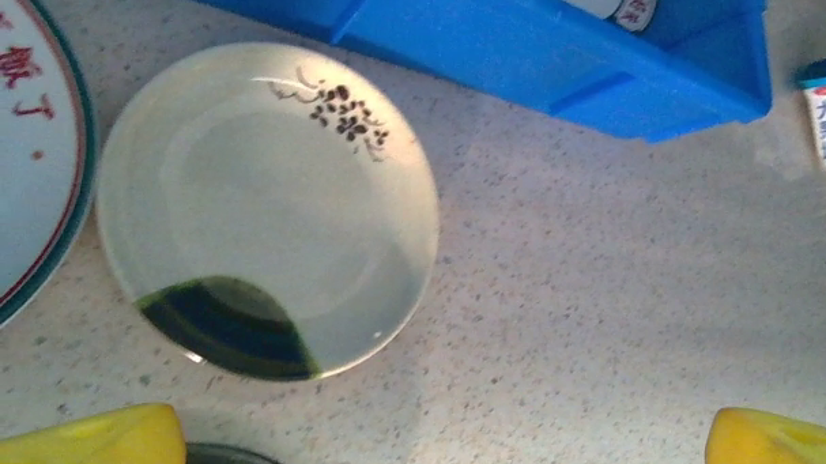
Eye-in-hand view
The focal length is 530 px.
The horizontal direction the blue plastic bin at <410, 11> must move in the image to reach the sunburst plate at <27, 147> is left.
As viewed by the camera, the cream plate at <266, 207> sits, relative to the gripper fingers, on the left.
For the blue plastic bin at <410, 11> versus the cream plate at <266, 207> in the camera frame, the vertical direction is up.
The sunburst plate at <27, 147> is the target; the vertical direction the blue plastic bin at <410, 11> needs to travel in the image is down.
